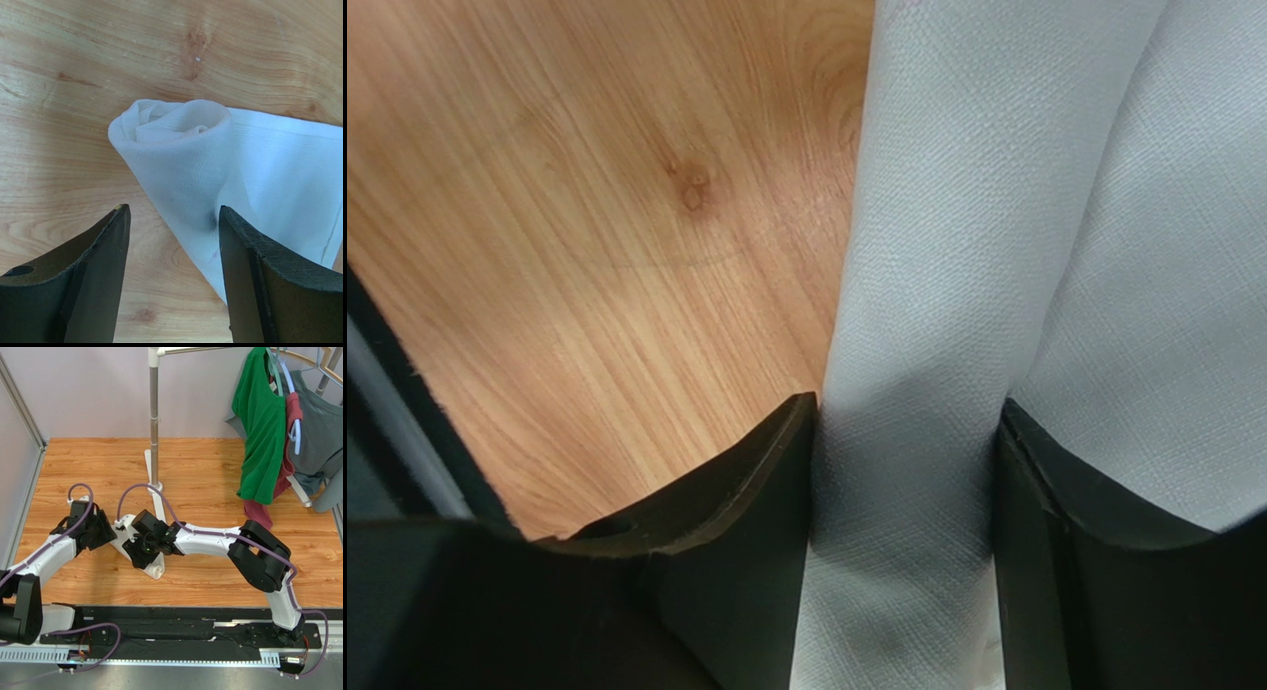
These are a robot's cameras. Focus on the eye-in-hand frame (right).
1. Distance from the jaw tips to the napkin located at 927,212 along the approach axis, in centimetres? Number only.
1.3
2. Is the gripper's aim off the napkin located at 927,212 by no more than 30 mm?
no
